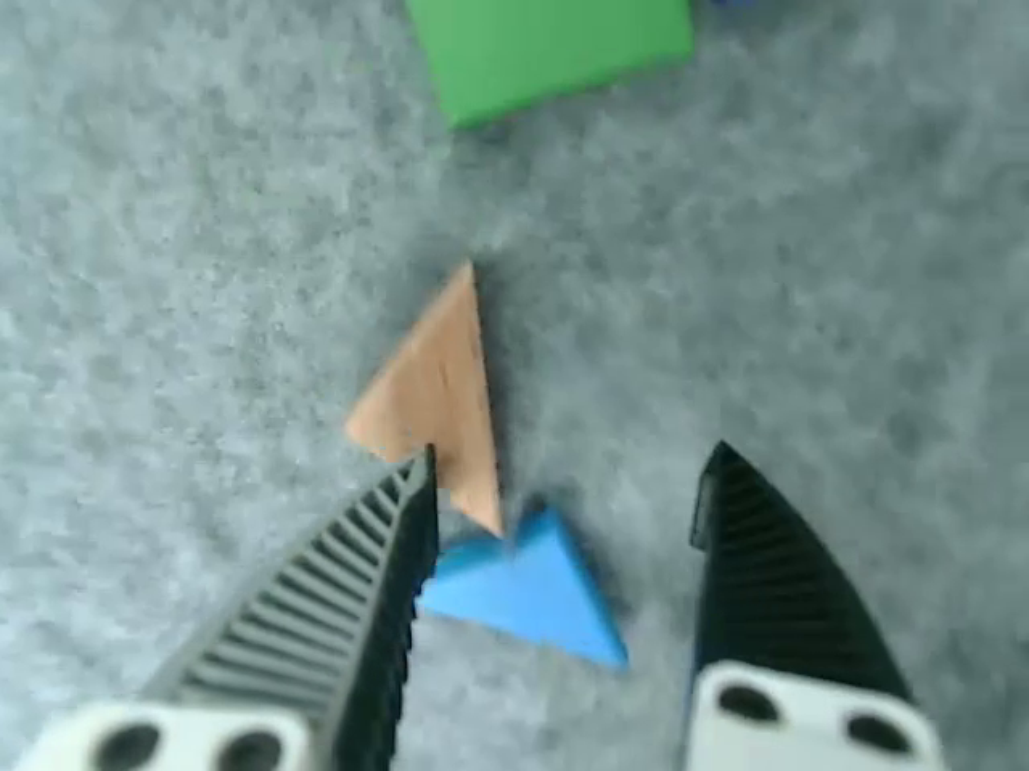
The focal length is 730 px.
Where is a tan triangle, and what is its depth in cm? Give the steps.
Pixel: (436, 394)
Opposite edges: (351, 413), (490, 397)
Apparent size = √((490 - 351)² + (413 - 397)²) = 140 px
Actual size ≈ 2.3 cm
Depth = focal length × actual size / apparent size = 730 × 2.3 / 140 = 12.0 cm
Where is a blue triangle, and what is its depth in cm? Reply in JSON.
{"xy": [523, 587], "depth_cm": 13.1}
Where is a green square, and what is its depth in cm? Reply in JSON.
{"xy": [547, 48], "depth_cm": 9.4}
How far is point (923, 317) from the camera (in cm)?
11.7
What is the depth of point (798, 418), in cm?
12.4
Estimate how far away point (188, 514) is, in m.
0.13
